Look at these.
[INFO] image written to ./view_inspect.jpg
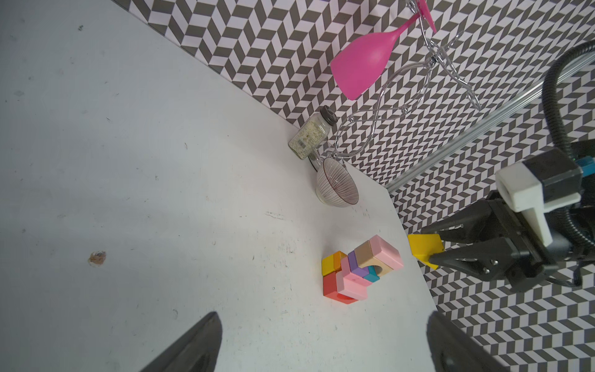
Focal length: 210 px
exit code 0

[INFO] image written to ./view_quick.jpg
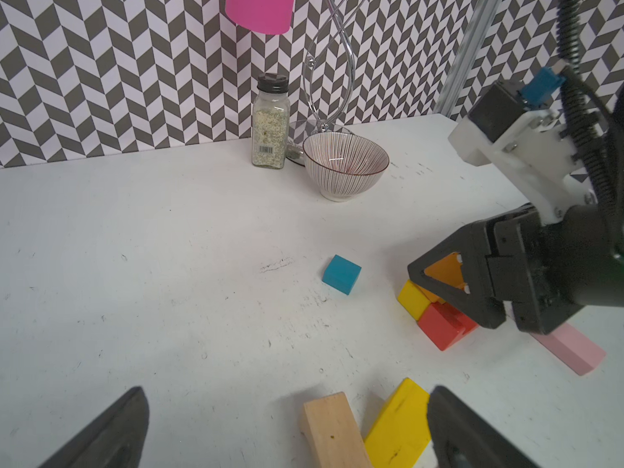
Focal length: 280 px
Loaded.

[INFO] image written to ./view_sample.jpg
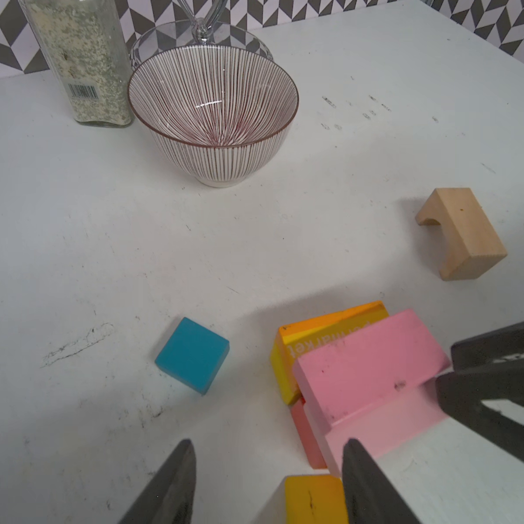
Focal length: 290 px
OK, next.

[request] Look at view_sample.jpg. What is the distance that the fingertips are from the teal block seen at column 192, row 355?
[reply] around 7.9 cm
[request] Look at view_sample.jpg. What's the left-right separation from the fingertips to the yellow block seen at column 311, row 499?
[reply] 2.2 cm right
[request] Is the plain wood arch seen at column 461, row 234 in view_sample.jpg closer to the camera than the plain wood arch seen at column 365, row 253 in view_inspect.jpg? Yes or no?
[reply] yes
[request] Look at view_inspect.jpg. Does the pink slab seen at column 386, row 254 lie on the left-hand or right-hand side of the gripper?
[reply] right
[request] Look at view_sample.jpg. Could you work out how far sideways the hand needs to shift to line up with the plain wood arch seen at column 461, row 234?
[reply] 13.6 cm right
